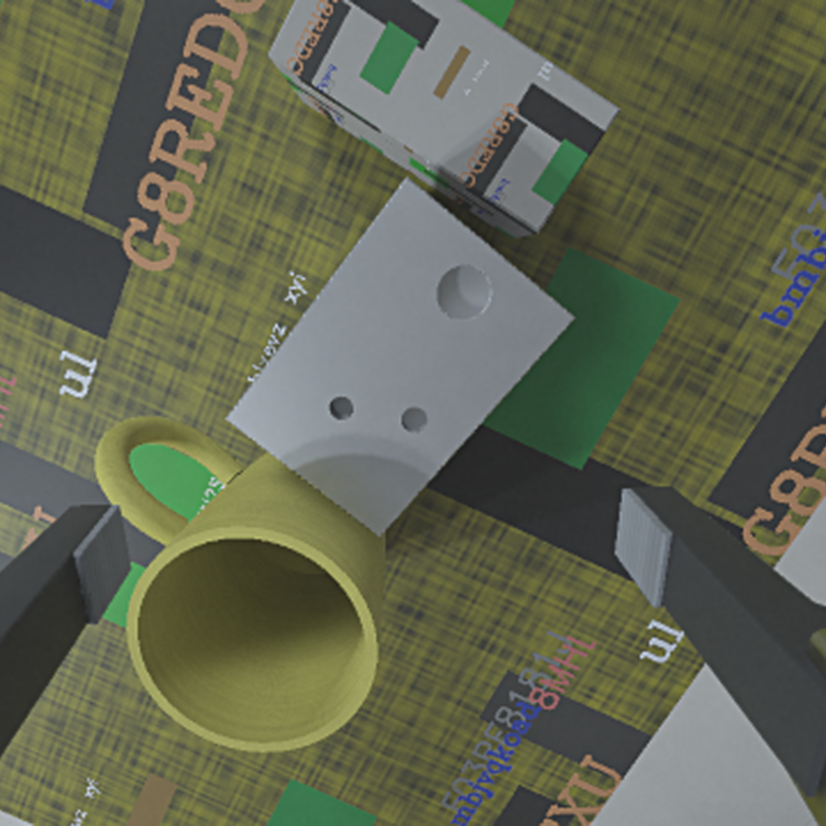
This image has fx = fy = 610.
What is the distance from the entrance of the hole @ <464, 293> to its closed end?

0.4 centimeters

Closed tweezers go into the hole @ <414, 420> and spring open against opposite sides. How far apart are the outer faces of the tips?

0.8 centimeters

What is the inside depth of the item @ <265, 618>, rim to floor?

9.2 centimeters

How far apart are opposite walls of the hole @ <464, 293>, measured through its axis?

1.5 centimeters

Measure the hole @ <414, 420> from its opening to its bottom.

0.5 centimeters

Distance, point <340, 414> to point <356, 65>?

9.8 centimeters

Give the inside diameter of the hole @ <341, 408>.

0.7 centimeters

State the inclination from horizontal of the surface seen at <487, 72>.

0°

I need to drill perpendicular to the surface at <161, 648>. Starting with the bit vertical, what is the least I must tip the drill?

90°

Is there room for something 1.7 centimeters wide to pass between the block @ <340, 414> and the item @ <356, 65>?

no

